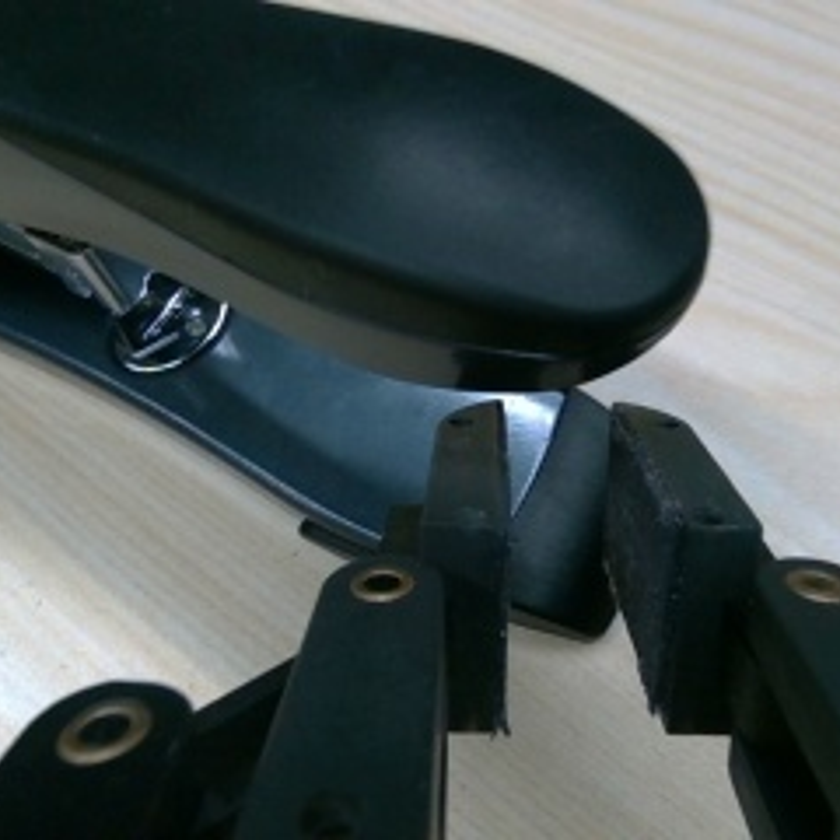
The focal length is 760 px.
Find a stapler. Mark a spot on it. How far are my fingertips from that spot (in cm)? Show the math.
Where the fingertips would meet: at (552, 464), depth ≈ 11.2 cm
Stapler: at (288, 215), depth ≈ 7.6 cm
Forward = object depth - fingertip depth = 7.6 - 11.2 = -3.6 cm
Right of the fingertips ≈ -2.9 cm
Down from the fingertips ≈ -2.7 cm
Straight-line distance = √(forward² + right² + down²) = √((-3.6)² + (-2.9)² + (-2.7)²) = 5.4 cm
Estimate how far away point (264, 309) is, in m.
0.075
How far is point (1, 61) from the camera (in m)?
0.089
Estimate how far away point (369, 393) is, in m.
0.152
